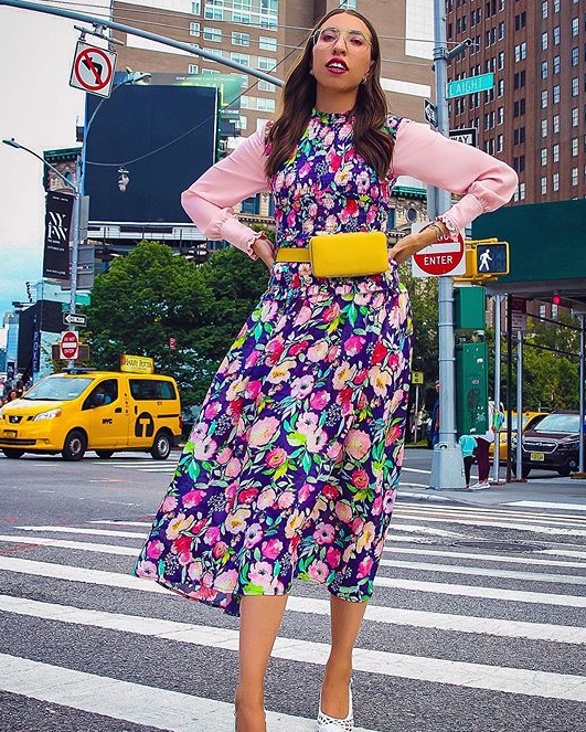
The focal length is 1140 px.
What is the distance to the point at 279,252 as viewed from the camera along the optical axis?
3.18 m

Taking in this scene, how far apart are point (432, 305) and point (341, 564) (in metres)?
59.1

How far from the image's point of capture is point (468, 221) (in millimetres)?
3361

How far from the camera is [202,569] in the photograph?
2.96 m

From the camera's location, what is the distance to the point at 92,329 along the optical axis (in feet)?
156

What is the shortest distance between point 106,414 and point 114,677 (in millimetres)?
21315

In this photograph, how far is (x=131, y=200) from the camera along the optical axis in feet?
253

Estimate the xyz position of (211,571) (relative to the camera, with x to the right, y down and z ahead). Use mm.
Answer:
(-212, 533, 2954)

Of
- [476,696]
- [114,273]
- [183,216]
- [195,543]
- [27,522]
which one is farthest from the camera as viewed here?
[183,216]

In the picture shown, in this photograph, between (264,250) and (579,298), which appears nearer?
(264,250)

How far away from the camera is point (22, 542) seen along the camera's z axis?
764cm

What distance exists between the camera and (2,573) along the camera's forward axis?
6102 mm

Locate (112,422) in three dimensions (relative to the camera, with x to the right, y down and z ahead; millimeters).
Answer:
(-3974, 1236, 25027)

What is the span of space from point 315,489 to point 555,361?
64.7 metres

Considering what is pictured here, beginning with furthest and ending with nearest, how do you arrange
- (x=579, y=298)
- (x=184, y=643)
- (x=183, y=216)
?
(x=183, y=216) > (x=579, y=298) > (x=184, y=643)

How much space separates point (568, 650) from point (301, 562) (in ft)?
5.59

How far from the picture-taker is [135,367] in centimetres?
3193

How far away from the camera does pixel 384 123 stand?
3.25m

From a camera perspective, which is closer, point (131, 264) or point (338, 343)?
point (338, 343)

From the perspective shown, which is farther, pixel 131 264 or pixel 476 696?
pixel 131 264

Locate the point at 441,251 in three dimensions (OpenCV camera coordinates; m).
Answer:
(1.94, -1.50, 14.84)

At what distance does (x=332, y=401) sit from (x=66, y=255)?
38.3 meters

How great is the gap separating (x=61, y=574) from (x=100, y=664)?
2246 mm
